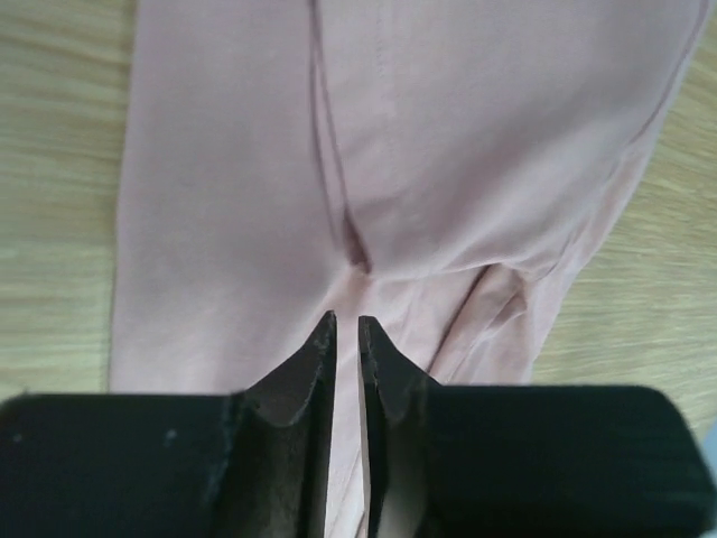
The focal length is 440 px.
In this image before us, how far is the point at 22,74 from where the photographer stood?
0.114 metres

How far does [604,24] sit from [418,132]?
0.094 metres

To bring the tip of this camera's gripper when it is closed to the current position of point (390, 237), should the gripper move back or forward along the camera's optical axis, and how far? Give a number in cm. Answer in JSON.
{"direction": "forward", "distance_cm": 2.5}

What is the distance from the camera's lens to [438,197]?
0.176 meters

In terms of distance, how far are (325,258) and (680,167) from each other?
0.249 m

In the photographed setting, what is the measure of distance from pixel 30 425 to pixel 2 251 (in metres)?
0.126

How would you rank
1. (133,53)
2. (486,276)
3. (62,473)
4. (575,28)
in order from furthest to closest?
(486,276) → (575,28) → (133,53) → (62,473)

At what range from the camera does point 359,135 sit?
0.520 feet

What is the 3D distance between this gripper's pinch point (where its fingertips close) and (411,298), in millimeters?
60

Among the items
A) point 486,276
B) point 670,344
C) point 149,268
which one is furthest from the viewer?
point 670,344

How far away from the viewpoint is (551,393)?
35 millimetres

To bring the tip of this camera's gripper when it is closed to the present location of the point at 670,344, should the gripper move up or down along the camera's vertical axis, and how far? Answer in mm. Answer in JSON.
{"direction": "down", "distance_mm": 46}

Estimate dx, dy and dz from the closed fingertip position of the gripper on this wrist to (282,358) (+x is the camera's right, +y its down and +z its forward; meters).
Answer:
(-0.028, 0.018, 0.032)

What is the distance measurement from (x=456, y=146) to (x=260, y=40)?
0.083 m

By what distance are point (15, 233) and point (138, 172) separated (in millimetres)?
39

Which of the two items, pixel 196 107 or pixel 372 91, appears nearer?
pixel 196 107

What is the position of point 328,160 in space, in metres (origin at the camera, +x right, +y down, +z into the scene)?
(-0.011, -0.040, 0.159)

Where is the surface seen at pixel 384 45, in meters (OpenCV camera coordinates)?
(0.009, -0.077, 0.149)

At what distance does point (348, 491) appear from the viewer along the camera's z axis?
24.3cm

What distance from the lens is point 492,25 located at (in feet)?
0.537

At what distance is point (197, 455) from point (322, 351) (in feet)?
0.255

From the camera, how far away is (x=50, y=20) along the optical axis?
112 millimetres

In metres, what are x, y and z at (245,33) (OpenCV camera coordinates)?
(-0.034, -0.071, 0.129)

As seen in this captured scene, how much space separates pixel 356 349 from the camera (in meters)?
0.199

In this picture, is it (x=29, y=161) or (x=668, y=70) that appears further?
(x=668, y=70)

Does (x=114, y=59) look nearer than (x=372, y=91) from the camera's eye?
Yes

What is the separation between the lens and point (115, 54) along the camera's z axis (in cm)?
12.1
